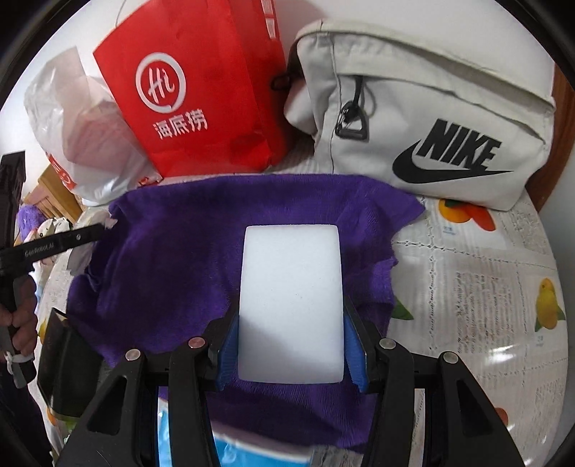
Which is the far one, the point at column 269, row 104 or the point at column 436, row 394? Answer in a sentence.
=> The farther one is the point at column 269, row 104.
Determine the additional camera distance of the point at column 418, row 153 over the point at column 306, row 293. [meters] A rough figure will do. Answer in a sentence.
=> The point at column 418, row 153 is farther by 0.06 m.
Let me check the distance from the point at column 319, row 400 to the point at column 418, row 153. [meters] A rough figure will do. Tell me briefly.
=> Somewhere around 0.21 m.
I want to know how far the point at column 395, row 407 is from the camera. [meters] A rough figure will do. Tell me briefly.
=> 0.05 m.
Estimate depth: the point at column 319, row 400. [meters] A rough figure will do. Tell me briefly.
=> Somewhere near 0.11 m.
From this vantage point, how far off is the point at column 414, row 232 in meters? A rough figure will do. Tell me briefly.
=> Depth: 0.19 m.
